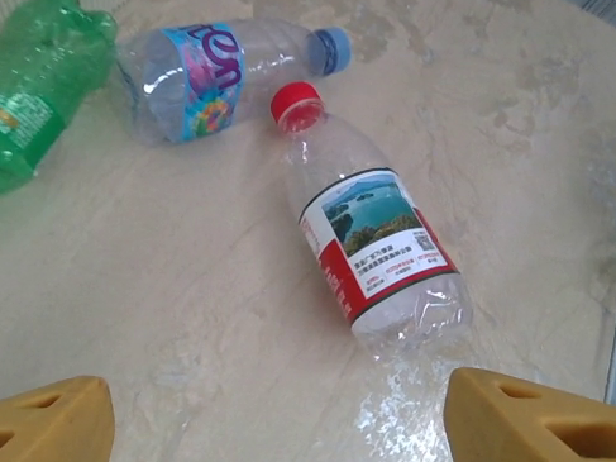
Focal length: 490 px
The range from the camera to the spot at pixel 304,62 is thirty-two centimetres.
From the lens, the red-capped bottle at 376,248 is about twenty-four centimetres away.
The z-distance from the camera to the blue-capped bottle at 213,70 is twenty-six centimetres.
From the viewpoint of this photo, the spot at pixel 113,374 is twenty-four centimetres away.
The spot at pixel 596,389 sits thirty-two centimetres from the camera.
